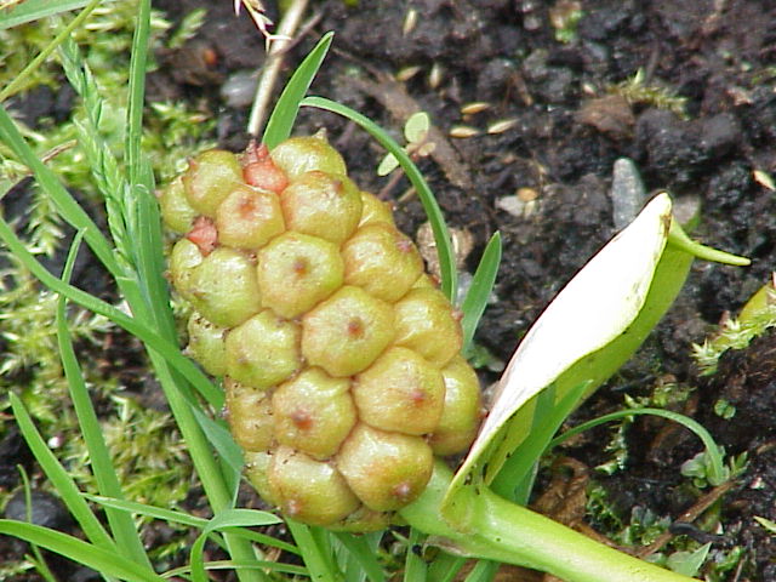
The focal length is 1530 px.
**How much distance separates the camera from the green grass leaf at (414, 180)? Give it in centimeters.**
15.3 cm.

